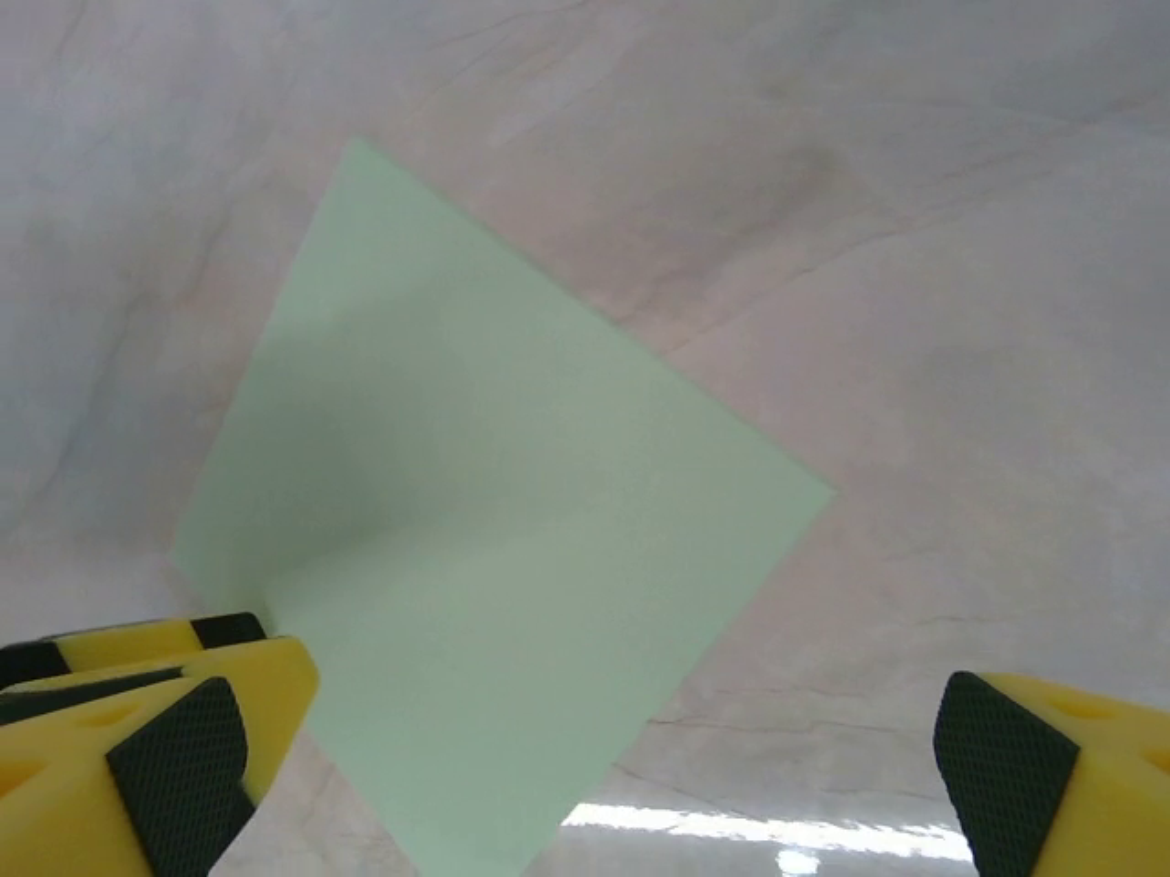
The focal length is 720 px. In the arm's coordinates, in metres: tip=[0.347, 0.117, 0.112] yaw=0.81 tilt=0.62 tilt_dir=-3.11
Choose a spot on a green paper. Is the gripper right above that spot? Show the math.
Green paper: at (505, 525)
Spot straight below the gripper: (767, 563)
Offset right in the image ≈ -0.080 m
Offset up in the image ≈ 0.004 m
Image right, in the arm's axes = (cos(yaw), sin(yaw)) = (cos(0.81), sin(0.81)) = (0.689, 0.724)
Image up, in the arm's axes = (-sin(yaw), cos(yaw)) = (-0.724, 0.689)
Move = offset right × image right + offset up × image up = -0.080 × (0.689, 0.724) + 0.004 × (-0.724, 0.689) = (-0.058, -0.055) m
Target = tip + move = (0.347, 0.117) + (-0.058, -0.055) = (0.289, 0.062) m
Distance to move = √((-0.058)² + (-0.055)²) = 0.080 m
Lined up (within 0.02 m)? 0.080 ≥ 0.02, so no
